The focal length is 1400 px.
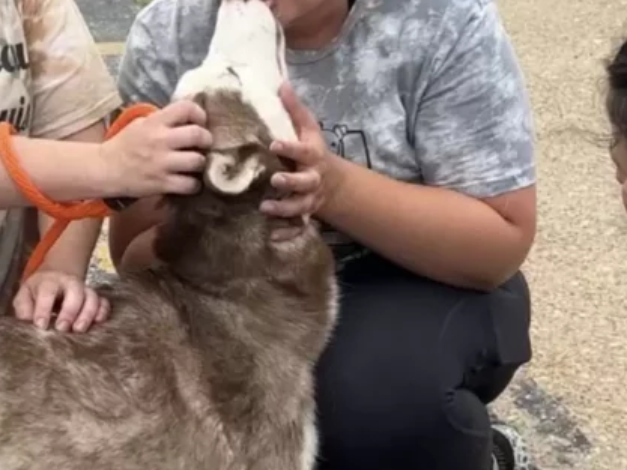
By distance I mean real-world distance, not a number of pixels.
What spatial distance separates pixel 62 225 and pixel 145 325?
0.32 metres

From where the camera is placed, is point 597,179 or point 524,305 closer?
point 524,305

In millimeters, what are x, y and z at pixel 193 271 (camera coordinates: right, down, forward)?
(-209, 62, 2419)

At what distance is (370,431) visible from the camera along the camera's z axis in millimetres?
2562

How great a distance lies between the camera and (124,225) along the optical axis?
276 centimetres

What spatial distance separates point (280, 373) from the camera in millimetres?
2423

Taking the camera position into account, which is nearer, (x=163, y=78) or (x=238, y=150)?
(x=238, y=150)

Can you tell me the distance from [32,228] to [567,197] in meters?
2.23

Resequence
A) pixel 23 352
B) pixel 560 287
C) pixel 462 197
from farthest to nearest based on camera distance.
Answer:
pixel 560 287
pixel 462 197
pixel 23 352

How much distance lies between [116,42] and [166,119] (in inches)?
147

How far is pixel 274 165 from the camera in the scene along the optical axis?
2.30 m

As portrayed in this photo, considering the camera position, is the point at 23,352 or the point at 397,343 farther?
the point at 397,343

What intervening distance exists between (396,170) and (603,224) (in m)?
1.84

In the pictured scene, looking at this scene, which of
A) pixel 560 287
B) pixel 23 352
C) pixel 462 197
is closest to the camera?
pixel 23 352

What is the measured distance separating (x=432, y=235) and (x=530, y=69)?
3.08 m

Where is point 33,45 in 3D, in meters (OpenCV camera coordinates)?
(-0.53, -0.36, 2.61)

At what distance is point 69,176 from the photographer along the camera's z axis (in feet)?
7.29

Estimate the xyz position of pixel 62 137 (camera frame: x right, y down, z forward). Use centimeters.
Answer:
(-48, -19, 263)

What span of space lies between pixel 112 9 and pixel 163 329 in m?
4.13

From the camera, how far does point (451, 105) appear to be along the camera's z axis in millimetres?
2648

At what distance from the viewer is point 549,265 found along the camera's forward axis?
418 cm

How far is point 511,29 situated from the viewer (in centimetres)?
595

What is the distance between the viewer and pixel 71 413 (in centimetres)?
219
